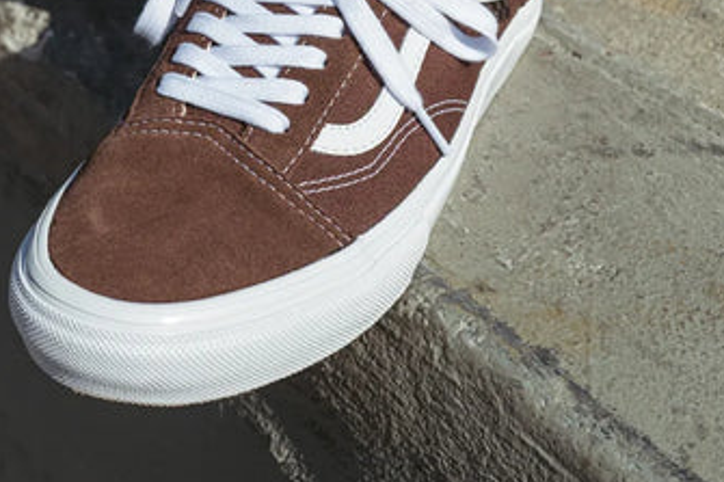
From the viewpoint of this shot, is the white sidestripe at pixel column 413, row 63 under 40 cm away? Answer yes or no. No
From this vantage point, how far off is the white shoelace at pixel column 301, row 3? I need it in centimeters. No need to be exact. ~83 cm
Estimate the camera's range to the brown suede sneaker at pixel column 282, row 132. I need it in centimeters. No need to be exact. ~79 cm
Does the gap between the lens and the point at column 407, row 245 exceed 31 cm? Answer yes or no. Yes
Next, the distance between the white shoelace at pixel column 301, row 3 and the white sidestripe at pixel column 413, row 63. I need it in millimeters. ~45 mm
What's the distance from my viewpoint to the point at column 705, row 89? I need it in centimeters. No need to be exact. ~90 cm
